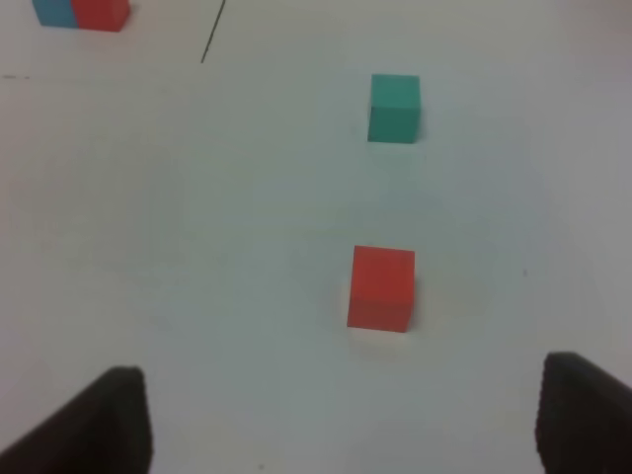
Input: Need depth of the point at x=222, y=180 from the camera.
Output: It's roughly 0.490 meters from the lens.
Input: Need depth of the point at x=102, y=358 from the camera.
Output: It's roughly 0.388 meters from the lens.
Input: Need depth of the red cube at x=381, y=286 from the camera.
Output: It's roughly 0.377 meters from the lens.
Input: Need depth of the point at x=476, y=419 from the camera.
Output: It's roughly 0.370 meters from the lens.
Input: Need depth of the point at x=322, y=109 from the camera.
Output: It's roughly 0.549 meters from the lens.
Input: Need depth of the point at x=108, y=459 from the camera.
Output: It's roughly 0.099 meters from the lens.
